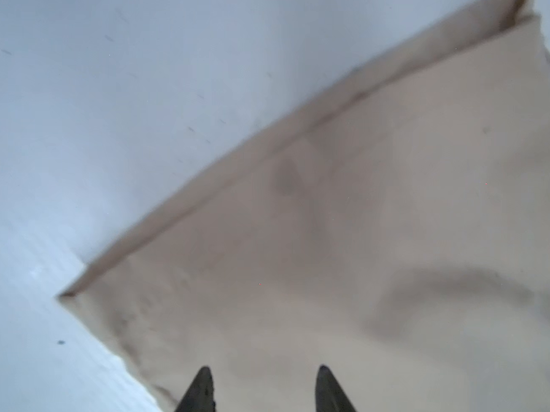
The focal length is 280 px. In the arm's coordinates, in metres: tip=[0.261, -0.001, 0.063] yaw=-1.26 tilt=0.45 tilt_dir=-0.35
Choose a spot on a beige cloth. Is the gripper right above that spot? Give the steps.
Beige cloth: at (400, 243)
Where the gripper would land: (228, 309)
Gap right in the picture ≈ 0.104 m
Gap up in the picture ≈ 0.027 m
Picture right, in the arm's axes = (cos(yaw), sin(yaw)) = (cos(-1.26), sin(-1.26)) = (0.306, -0.952)
Picture up, in the arm's axes = (-sin(yaw), cos(yaw)) = (0.952, 0.306)
Move = gap right * picture right + gap up * picture up = 0.104 * (0.306, -0.952) + 0.027 * (0.952, 0.306) = (0.058, -0.091) m
Goal = tip + move = (0.261, -0.001) + (0.058, -0.091) = (0.319, -0.092) m
Length of the move = sqrt(0.058^2 + (-0.091)^2) = 0.108 m
Lined up (within 0.02 m)? 0.108 >= 0.02, so no
